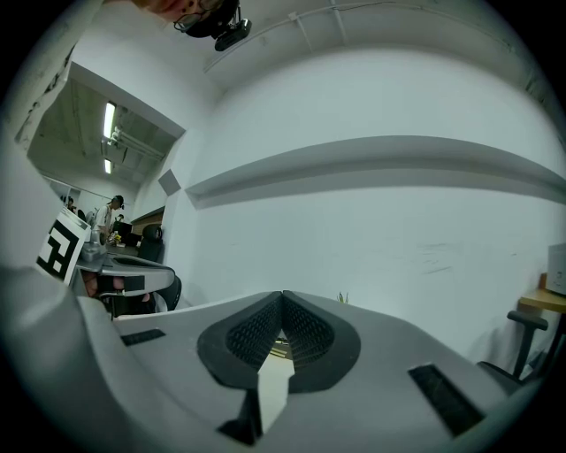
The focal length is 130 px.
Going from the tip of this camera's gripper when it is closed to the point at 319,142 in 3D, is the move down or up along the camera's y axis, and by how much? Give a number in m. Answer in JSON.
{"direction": "up", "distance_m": 0.414}

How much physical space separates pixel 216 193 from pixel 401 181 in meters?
1.259

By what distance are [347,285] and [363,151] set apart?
603mm

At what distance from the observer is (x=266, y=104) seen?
2.577 ft

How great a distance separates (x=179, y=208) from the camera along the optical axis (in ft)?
3.359

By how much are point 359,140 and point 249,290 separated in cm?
92.5

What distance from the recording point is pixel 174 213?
3.246ft

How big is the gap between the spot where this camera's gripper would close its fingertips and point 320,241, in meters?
0.525

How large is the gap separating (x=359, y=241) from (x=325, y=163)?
42.5cm

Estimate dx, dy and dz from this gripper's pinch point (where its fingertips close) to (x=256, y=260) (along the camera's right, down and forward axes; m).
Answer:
(-0.136, 0.146, 0.624)

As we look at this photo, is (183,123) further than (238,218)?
Yes

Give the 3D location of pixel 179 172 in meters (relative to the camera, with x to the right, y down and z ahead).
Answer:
(-0.953, -0.485, 1.002)

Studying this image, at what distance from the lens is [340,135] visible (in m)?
0.478

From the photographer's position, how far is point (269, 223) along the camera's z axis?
74.6cm

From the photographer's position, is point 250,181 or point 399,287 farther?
point 250,181

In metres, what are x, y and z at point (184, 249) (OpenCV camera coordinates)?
(-0.889, 0.223, 1.041)

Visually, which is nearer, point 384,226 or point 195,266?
point 384,226

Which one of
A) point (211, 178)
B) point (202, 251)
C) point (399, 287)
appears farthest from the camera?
point (202, 251)

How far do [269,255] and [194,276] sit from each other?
0.790m

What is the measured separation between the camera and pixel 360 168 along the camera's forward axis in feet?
1.893

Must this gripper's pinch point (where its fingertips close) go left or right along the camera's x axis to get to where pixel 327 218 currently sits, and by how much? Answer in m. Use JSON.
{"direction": "right", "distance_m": 0.220}

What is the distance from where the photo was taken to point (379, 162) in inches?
21.06

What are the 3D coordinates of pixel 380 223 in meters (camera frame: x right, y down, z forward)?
(0.422, -0.009, 0.495)

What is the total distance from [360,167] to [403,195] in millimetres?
244

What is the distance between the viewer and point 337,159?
0.600 meters

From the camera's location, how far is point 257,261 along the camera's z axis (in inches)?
28.56

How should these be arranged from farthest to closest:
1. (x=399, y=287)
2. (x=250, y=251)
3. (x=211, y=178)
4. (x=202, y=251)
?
(x=202, y=251), (x=211, y=178), (x=250, y=251), (x=399, y=287)
